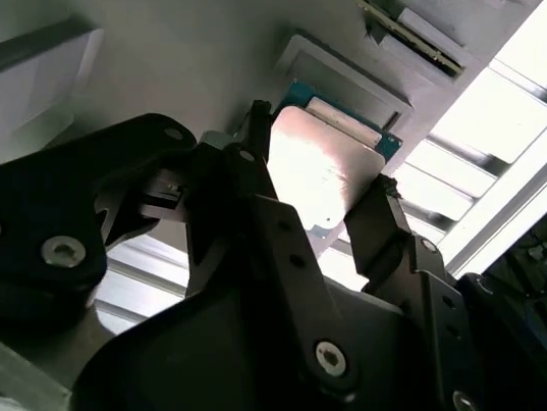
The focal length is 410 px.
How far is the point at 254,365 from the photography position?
66 millimetres

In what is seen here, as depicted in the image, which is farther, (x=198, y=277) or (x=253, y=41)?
(x=253, y=41)

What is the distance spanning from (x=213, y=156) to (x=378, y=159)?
2.41 inches

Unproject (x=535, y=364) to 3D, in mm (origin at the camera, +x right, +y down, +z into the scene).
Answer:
(56, 34, 85)

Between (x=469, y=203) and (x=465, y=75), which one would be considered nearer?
(x=465, y=75)

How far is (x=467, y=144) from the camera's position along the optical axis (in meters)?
0.188

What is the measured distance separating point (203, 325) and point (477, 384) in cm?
5.0

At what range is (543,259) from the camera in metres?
1.183

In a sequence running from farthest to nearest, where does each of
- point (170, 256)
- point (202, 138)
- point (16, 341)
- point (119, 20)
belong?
point (170, 256), point (119, 20), point (202, 138), point (16, 341)

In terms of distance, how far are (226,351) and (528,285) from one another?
3.540 feet

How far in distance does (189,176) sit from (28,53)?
0.073 meters

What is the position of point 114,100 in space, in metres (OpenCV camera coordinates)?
(-0.071, -0.047, 0.181)

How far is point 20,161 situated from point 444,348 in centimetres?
8.8

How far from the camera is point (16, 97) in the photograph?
5.14 inches

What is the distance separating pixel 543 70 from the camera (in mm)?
165

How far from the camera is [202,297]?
74 millimetres

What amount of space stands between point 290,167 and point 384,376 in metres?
0.084

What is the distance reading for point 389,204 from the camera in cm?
13.5

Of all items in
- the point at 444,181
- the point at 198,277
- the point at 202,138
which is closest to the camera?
the point at 198,277

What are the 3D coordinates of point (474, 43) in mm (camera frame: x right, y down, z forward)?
(80, -65, 155)

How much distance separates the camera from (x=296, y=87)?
132 millimetres

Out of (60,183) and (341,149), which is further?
(341,149)

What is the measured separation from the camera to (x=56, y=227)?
6.8cm
